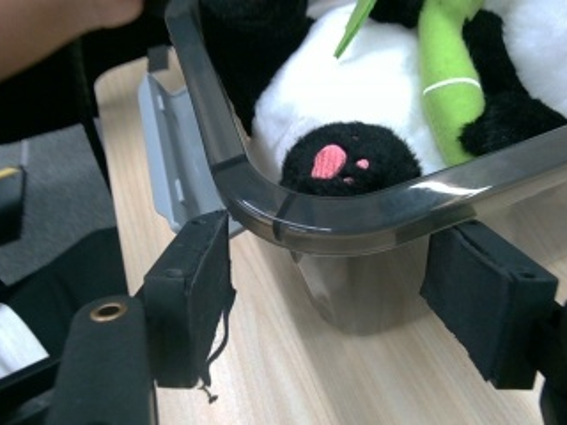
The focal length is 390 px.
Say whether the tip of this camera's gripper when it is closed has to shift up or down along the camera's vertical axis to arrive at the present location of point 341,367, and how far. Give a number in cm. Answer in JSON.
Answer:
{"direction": "down", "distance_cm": 7.0}

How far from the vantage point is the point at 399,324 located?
0.192 m

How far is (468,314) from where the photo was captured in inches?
3.11

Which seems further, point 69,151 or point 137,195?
point 69,151

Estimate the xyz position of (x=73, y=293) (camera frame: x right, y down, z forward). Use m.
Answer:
(-0.172, 0.066, 0.321)

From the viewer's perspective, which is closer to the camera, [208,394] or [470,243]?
[470,243]

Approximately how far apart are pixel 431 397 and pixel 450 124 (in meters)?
0.124

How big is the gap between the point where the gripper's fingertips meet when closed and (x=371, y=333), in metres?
0.101

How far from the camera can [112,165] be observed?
30.6cm

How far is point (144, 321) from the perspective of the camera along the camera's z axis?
2.55 inches

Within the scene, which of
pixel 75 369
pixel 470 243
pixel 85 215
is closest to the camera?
pixel 75 369

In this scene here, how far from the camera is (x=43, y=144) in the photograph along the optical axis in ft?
4.521

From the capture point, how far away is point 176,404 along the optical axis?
0.191 metres

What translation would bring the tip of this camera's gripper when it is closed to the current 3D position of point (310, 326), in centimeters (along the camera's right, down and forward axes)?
(0.2, 5.4, 9.1)

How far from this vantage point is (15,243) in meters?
1.120

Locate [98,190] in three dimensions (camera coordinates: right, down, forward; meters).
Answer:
(-0.567, -0.068, 1.198)

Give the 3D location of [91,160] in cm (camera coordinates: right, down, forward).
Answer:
(-63.3, -17.3, 128.6)

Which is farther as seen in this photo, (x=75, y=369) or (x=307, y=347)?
(x=307, y=347)

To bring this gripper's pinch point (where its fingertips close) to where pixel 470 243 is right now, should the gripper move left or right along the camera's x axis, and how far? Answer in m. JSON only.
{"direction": "right", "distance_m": 0.027}

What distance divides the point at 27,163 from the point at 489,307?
156.3 cm

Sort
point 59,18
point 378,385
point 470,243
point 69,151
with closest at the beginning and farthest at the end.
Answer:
point 470,243 < point 378,385 < point 59,18 < point 69,151

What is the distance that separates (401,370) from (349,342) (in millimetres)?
28

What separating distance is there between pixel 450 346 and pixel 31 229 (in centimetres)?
126.5

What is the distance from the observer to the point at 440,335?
18.9 centimetres

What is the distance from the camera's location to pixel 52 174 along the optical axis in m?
1.277

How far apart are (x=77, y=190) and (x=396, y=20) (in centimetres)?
126.1

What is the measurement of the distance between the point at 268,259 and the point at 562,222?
0.488 ft
